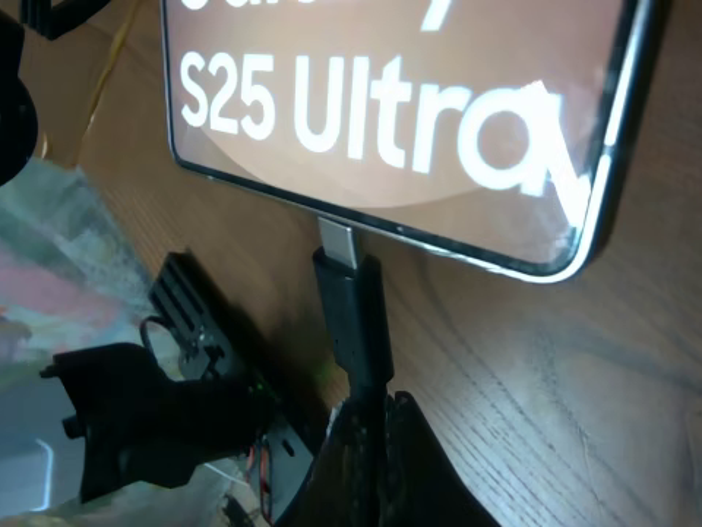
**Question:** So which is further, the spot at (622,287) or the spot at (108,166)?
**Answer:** The spot at (108,166)

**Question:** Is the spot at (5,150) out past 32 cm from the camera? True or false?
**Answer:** False

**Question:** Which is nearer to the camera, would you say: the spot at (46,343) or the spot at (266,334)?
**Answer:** The spot at (266,334)

